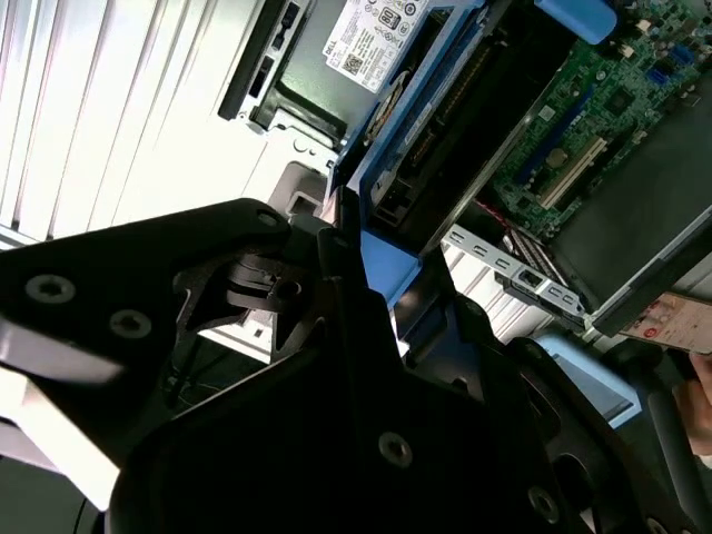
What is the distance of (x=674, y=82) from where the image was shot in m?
0.412

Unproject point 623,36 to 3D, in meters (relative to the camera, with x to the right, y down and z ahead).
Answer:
(0.240, -0.204, 0.388)

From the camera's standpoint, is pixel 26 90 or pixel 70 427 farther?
pixel 26 90

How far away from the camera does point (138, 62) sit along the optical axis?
16.86 inches

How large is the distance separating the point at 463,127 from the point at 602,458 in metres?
0.093

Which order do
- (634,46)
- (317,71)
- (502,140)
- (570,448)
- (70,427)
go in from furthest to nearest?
(634,46) → (317,71) → (502,140) → (570,448) → (70,427)

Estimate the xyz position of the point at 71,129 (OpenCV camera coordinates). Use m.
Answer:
(-0.301, -0.144, 0.463)

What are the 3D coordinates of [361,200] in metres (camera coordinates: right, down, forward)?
(0.002, -0.021, 0.146)

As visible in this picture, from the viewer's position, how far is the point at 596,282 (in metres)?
0.407

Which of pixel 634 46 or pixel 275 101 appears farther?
pixel 634 46

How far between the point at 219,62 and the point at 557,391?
433 millimetres

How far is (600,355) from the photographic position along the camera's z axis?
1.988 ft

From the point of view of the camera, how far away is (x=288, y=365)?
0.081 meters

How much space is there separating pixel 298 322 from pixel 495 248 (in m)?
0.254

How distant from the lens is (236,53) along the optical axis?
42.4 centimetres

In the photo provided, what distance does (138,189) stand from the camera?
498 mm

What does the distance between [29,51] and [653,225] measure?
0.600 m

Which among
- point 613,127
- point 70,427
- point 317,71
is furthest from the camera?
point 613,127

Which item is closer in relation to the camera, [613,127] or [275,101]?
[275,101]

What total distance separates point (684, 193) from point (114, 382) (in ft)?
1.423

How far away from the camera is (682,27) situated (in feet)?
1.278

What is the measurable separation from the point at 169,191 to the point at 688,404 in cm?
74.2

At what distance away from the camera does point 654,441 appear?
0.559 meters
